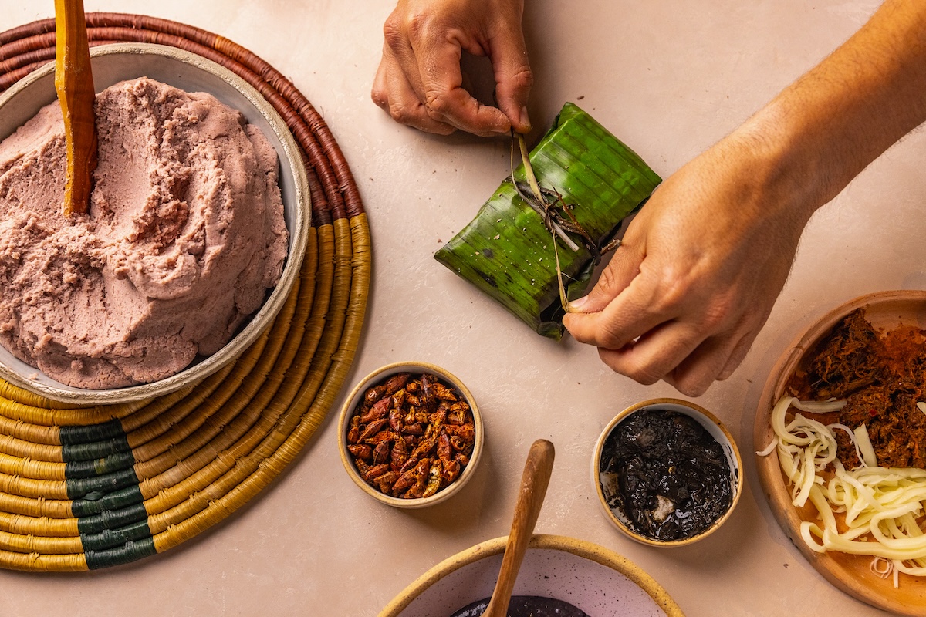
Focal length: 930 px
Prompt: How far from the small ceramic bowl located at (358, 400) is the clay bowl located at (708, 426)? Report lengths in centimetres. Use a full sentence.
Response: The clay bowl located at (708, 426) and the small ceramic bowl located at (358, 400) sit about 19.3 cm from each other.

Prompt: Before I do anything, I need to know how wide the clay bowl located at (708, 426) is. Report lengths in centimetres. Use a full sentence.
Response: The clay bowl located at (708, 426) has a width of 8.1 cm.

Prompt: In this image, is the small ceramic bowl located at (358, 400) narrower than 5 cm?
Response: No.

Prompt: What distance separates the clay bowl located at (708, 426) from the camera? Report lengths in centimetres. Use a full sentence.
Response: From the viewpoint of this photo, the clay bowl located at (708, 426) is 51.4 cm away.

